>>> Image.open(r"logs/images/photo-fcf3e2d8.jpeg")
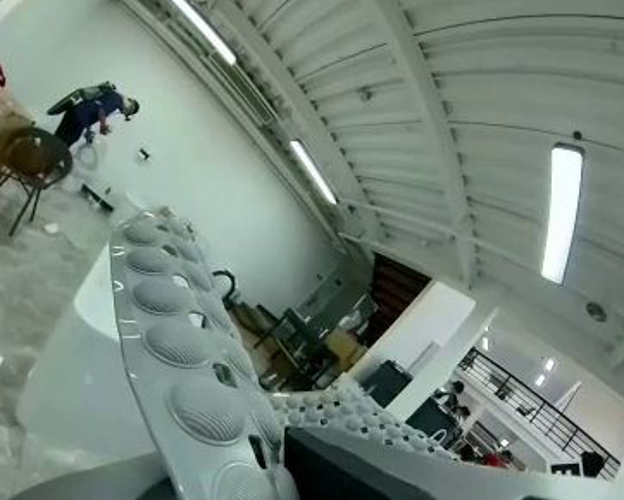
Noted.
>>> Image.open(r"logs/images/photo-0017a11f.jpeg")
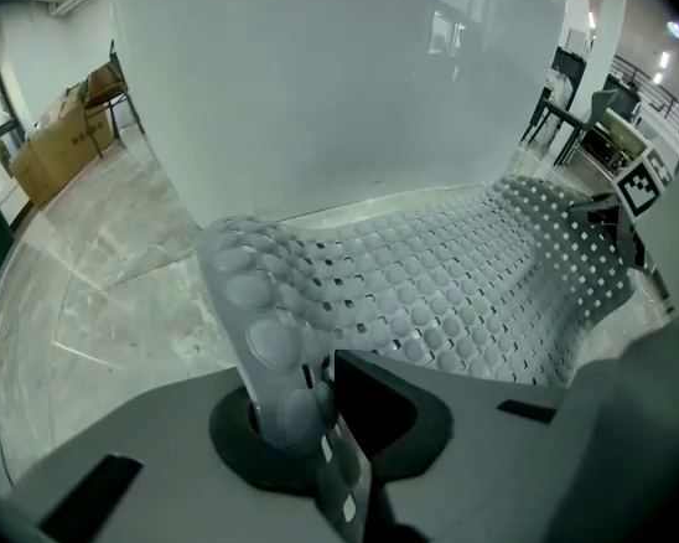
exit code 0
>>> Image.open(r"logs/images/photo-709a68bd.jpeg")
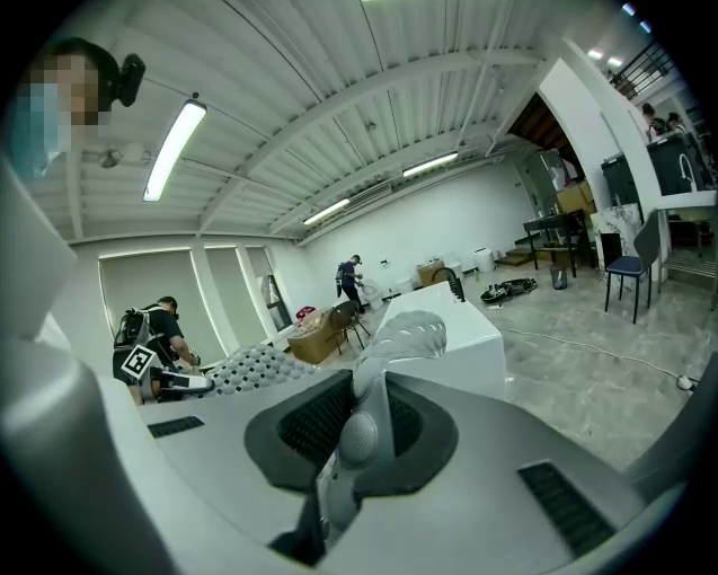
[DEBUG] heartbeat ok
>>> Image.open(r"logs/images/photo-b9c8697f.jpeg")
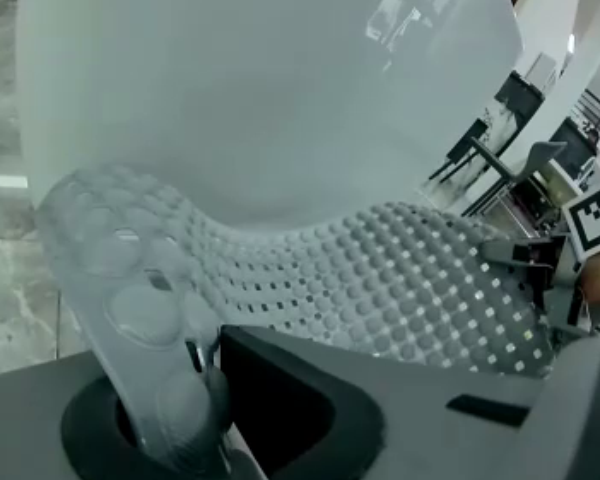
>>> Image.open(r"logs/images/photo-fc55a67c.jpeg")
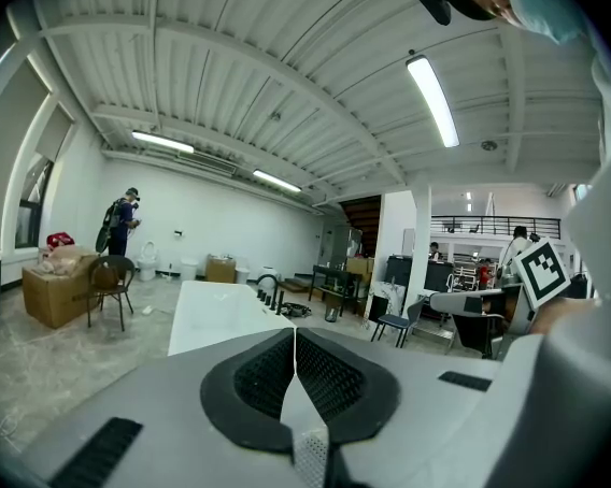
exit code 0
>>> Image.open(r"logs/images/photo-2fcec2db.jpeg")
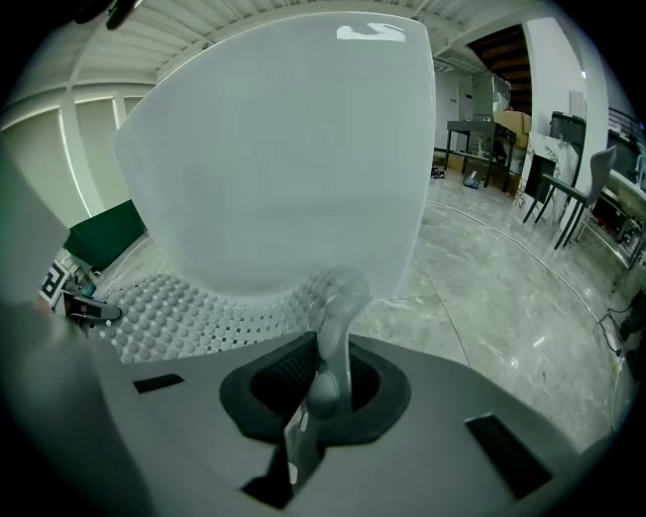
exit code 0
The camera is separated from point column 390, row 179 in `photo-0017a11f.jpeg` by 0.28 meters.
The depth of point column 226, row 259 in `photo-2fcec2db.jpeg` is 0.33 meters.
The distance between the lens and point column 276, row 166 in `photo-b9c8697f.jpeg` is 0.34 meters.
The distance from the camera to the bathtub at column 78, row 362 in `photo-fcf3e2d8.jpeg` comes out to 0.54 meters.
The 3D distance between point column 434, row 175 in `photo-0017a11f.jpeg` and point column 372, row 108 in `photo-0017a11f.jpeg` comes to 0.20 meters.
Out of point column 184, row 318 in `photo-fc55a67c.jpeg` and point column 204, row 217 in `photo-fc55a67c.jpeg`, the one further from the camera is point column 204, row 217 in `photo-fc55a67c.jpeg`.
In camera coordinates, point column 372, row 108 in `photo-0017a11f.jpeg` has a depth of 0.17 meters.
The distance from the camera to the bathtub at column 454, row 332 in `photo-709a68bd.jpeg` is 0.87 meters.
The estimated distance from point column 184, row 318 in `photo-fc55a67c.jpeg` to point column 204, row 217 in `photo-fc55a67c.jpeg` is 3.55 meters.
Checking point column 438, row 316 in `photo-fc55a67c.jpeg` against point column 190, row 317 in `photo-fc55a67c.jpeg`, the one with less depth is point column 190, row 317 in `photo-fc55a67c.jpeg`.
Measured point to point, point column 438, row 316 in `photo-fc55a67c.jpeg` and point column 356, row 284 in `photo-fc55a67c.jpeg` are 1.66 meters apart.
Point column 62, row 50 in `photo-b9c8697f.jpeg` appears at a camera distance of 0.11 meters.
